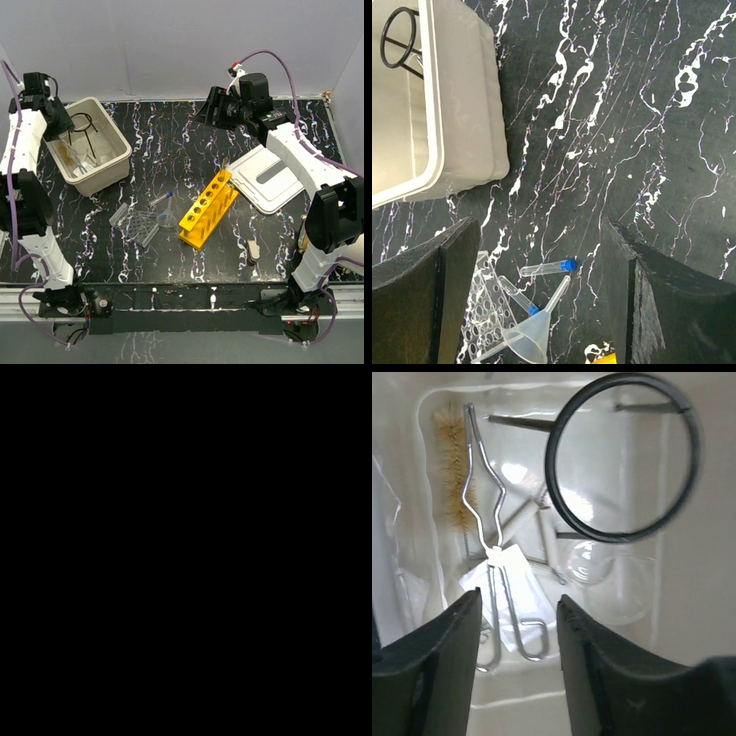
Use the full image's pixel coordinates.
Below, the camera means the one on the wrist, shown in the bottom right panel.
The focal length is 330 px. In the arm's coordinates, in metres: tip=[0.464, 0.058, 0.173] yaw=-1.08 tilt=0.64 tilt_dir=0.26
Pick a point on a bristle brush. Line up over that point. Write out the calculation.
Bristle brush: pixel (451, 471)
Going straight down, the gripper lands at: (491, 536)
Gap right in the picture: about -0.031 m
Gap up in the picture: about 0.054 m
Picture right, in the arm's axes = (cos(yaw), sin(yaw)) = (cos(-1.08), sin(-1.08)) = (0.471, -0.882)
Picture up, in the arm's axes = (-sin(yaw), cos(yaw)) = (0.882, 0.471)
Move = gap right * picture right + gap up * picture up = -0.031 * (0.471, -0.882) + 0.054 * (0.882, 0.471) = (0.033, 0.053) m
New position = tip + move = (0.464, 0.058) + (0.033, 0.053) = (0.497, 0.111) m
Distance to move = sqrt(0.033^2 + 0.053^2) = 0.062 m
Already lined up (within 0.02 m)? 0.062 >= 0.02, so no
